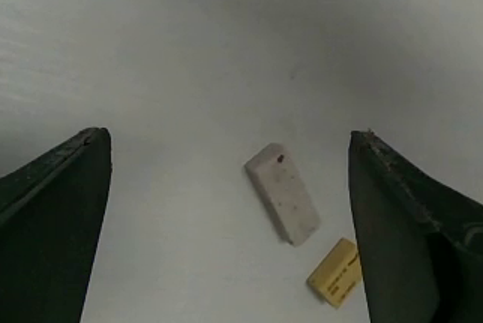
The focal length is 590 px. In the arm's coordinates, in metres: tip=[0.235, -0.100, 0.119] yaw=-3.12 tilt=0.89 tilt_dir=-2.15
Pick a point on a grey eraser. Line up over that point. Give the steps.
Grey eraser: at (285, 191)
Going straight down, the gripper lands at: (83, 75)
Error right in the image: about 0.096 m
Error up in the image: about -0.067 m
Image right, in the arm's axes = (cos(yaw), sin(yaw)) = (cos(-3.12), sin(-3.12)) = (-1.000, -0.022)
Image up, in the arm's axes = (-sin(yaw), cos(yaw)) = (0.022, -1.000)
Move = error right * image right + error up * image up = 0.096 * (-1.000, -0.022) + (-0.067) * (0.022, -1.000) = (-0.097, 0.065) m
New position = tip + move = (0.235, -0.100) + (-0.097, 0.065) = (0.138, -0.035) m
Distance to move = sqrt((-0.097)^2 + 0.065^2) = 0.117 m
Lined up to begin with (within 0.02 m)? 0.117 >= 0.02, so no
